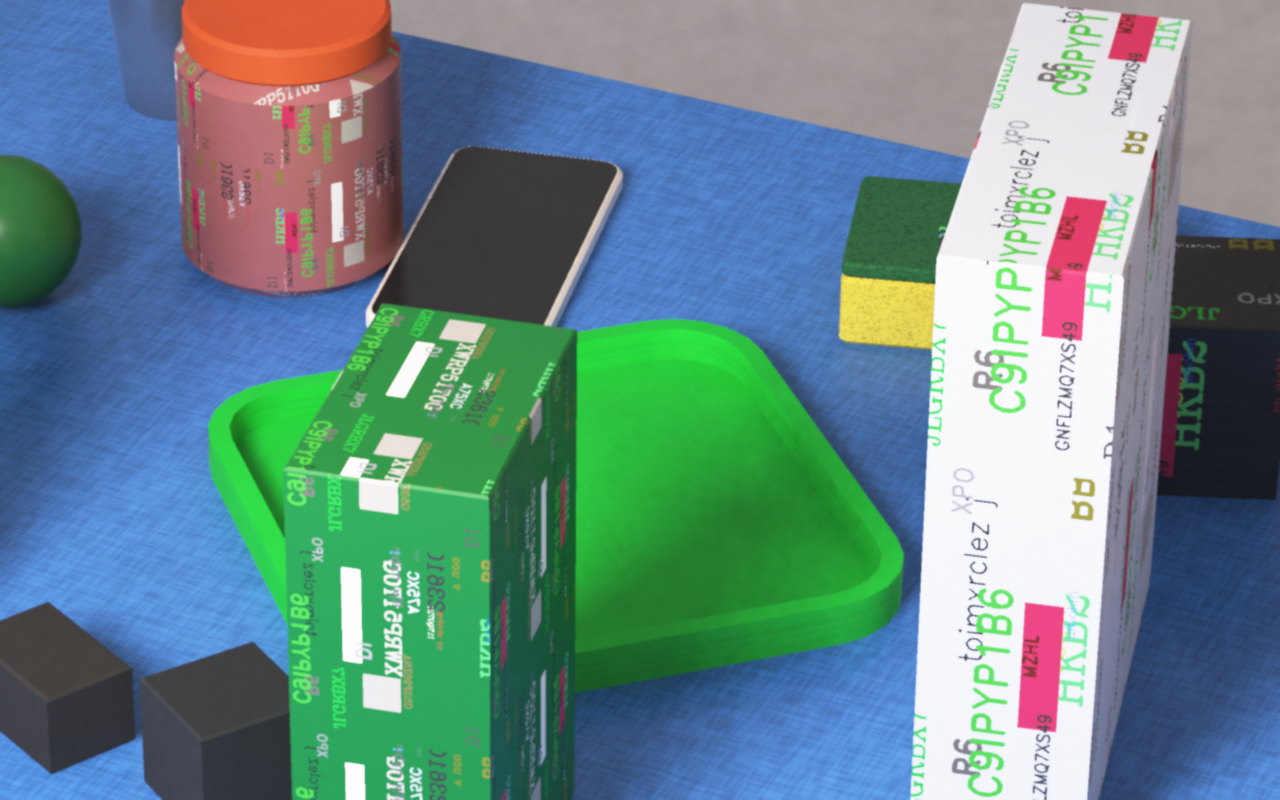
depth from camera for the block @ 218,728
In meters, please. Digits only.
1.56
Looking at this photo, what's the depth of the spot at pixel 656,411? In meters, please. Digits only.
1.80
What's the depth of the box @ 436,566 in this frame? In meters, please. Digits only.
1.44
